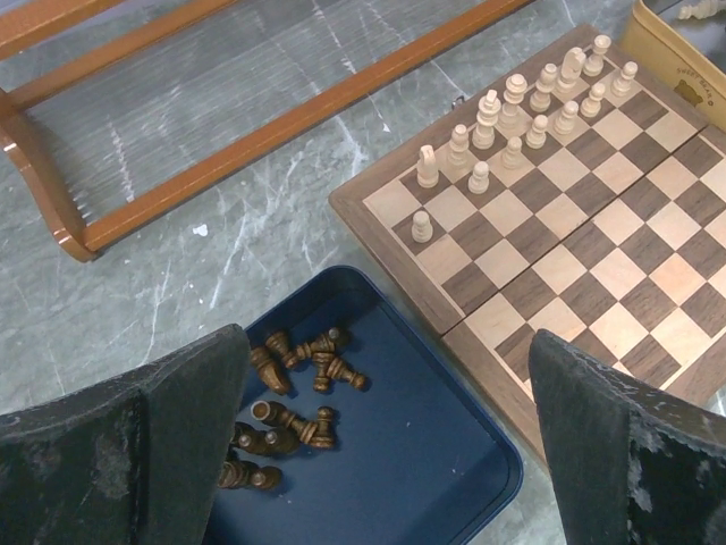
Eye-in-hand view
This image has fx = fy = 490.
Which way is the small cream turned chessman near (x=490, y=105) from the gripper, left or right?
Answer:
right
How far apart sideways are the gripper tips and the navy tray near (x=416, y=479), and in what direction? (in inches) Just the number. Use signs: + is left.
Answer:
-0.5
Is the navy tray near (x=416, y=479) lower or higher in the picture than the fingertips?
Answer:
lower
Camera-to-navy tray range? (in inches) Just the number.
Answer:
13.1
